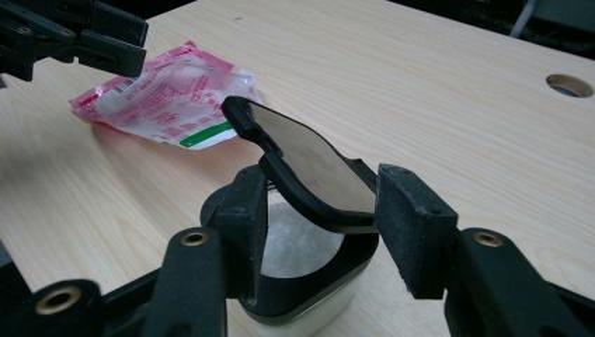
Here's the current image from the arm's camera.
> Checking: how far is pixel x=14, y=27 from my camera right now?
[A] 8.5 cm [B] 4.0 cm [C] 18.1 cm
C
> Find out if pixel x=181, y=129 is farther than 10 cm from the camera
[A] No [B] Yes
B
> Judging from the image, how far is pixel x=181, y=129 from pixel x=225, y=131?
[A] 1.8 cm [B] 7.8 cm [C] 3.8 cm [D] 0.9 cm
C
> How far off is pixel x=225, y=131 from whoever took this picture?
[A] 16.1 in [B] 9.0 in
B
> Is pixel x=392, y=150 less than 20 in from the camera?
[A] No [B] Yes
B
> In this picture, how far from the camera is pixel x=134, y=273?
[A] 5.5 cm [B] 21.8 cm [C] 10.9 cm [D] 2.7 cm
B
